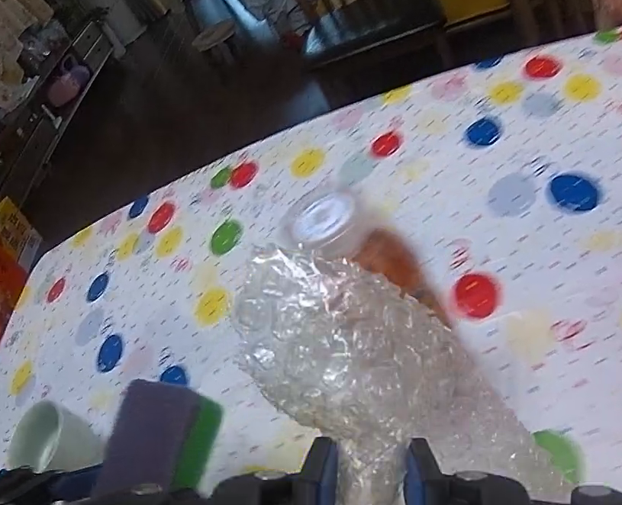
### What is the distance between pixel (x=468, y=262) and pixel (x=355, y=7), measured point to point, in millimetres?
The distance from pixel (x=468, y=262) to pixel (x=355, y=7) is 1545 millimeters.

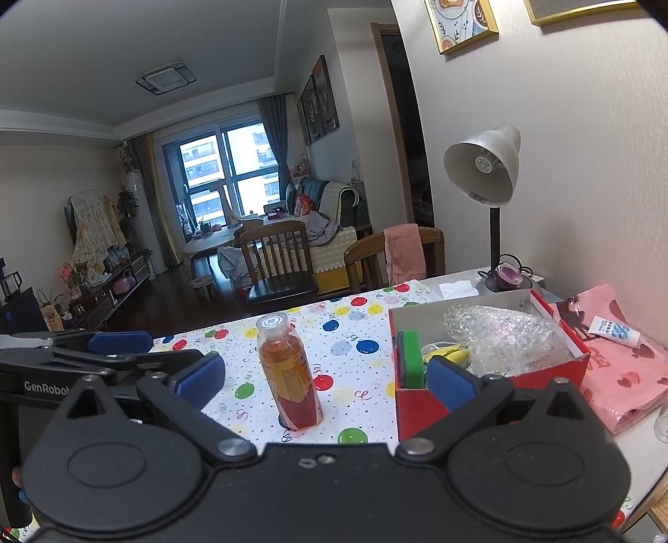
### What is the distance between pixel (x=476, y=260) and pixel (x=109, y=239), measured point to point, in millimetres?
The distance from pixel (x=476, y=260) to pixel (x=109, y=239) is 4312 millimeters.

